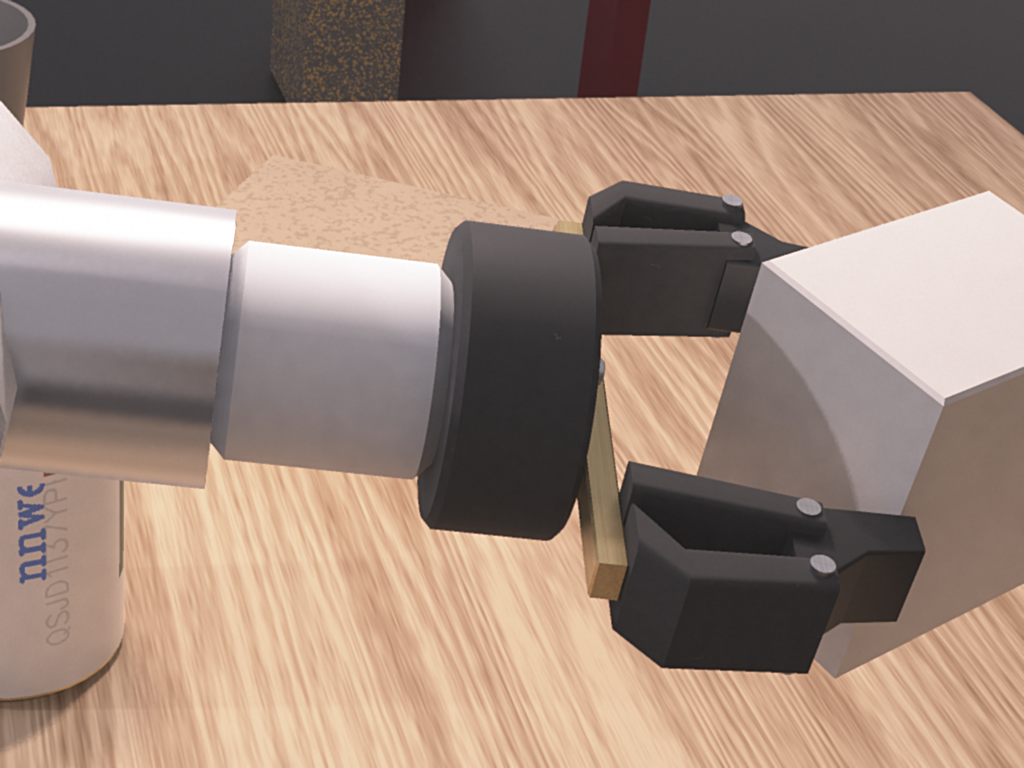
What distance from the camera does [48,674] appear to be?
61.9cm

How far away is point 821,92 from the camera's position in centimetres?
300.7

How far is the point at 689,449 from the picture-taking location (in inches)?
31.52

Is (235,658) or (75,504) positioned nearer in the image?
(75,504)

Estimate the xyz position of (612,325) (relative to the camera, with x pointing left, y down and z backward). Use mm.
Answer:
(-22, -13, -422)

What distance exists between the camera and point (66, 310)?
34.6 centimetres

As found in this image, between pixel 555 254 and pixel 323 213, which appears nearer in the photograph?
pixel 555 254

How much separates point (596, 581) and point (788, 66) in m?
2.831

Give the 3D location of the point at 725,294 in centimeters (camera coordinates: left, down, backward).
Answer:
(-4.6, -1.9, -42.2)

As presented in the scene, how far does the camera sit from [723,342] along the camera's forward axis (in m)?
0.883

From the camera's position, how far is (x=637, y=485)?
0.347m

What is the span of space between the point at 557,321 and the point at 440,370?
24mm

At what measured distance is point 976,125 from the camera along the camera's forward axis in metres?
1.148

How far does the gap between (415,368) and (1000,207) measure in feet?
0.427

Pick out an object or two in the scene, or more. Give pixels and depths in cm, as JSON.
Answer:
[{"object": "block", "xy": [893, 401], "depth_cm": 35.3}]

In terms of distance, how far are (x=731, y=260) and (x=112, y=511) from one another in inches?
10.62

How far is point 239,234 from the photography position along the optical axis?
2.747 ft

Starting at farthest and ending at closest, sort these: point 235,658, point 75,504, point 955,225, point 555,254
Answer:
point 235,658
point 75,504
point 955,225
point 555,254
